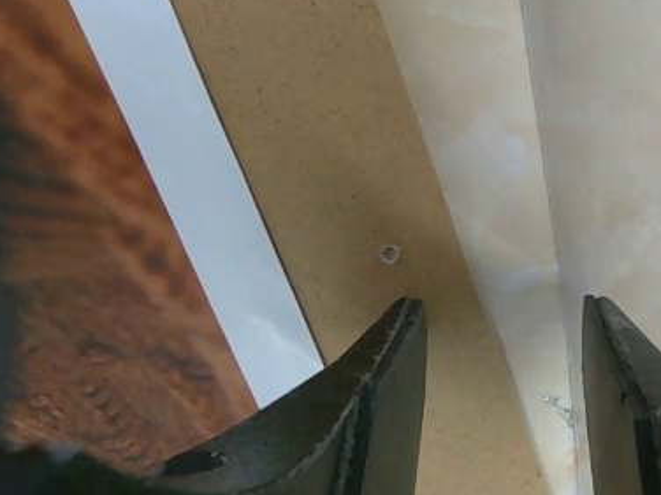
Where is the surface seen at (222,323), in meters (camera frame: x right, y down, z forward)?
(-0.021, 0.015, 0.163)

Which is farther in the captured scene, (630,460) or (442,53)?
(442,53)

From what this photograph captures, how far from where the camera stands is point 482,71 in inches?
5.50

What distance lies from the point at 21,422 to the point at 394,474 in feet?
0.332

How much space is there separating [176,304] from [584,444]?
3.59 inches

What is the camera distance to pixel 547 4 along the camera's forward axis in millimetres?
134

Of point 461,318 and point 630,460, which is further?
point 461,318

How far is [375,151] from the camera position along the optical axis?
14.8cm

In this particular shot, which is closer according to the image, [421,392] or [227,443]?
[227,443]

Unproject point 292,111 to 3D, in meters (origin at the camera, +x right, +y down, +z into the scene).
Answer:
(-0.006, -0.026, 0.148)

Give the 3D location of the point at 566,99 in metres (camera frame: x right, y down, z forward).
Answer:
(0.045, -0.028, 0.139)

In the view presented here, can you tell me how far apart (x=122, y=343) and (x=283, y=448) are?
0.095 metres

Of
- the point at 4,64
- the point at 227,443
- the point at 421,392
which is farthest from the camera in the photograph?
the point at 4,64

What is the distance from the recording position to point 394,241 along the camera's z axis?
153mm

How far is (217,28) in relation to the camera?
0.475ft

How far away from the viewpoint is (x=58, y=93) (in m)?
0.152

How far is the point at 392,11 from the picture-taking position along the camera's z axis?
13.9 cm

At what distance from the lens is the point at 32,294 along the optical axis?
166 millimetres

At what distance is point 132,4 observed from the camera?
145mm

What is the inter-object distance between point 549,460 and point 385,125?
8.3cm

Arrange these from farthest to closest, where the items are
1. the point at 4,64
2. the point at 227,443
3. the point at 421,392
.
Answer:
the point at 4,64 > the point at 421,392 > the point at 227,443

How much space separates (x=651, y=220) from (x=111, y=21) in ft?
0.355

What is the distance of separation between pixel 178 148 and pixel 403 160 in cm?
4.2
